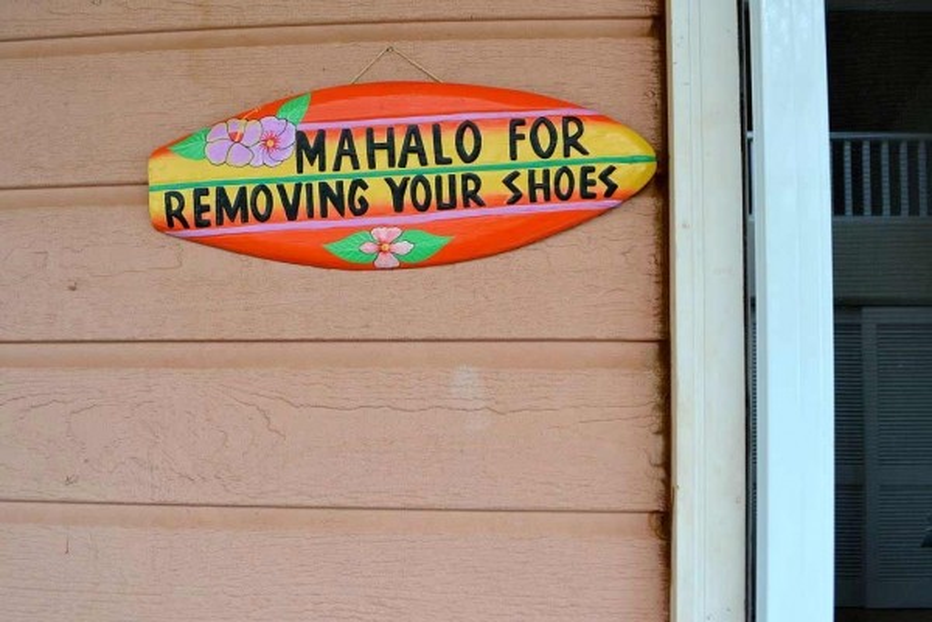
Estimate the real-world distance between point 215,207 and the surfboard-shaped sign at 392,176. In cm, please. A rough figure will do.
Estimated: 19 cm.
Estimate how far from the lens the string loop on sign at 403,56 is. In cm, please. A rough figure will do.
About 137 cm.
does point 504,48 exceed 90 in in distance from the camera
nope
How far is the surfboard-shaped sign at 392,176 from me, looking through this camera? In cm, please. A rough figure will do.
Looks like 135 cm.
